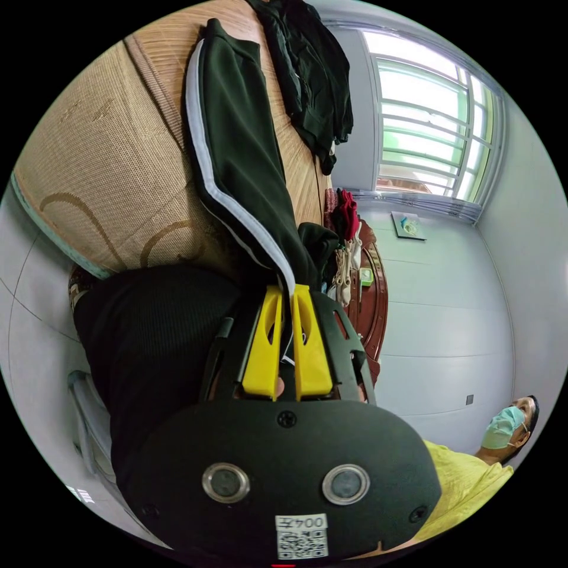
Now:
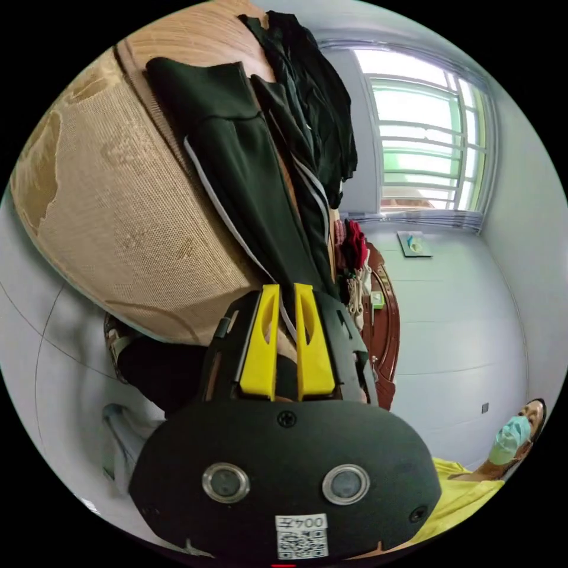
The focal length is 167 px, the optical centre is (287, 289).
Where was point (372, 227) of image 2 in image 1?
[366, 204]
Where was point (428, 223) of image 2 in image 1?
[424, 207]
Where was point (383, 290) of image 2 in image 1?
[372, 268]
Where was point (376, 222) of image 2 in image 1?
[371, 200]
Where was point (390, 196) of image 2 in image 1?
[388, 175]
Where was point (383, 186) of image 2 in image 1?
[380, 163]
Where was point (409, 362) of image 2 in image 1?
[395, 344]
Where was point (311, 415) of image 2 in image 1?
on the gripper
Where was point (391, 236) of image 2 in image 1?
[385, 216]
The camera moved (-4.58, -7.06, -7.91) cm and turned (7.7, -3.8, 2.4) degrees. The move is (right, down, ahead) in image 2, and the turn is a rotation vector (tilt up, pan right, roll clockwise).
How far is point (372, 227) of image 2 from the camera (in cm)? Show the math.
Match in image 1: (366, 204)
Lens distortion: too large to triangulate
Estimated depth ≈ 273.4 cm
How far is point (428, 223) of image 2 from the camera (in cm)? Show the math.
Match in image 1: (424, 207)
Lens distortion: too large to triangulate
Estimated depth ≈ 226.8 cm
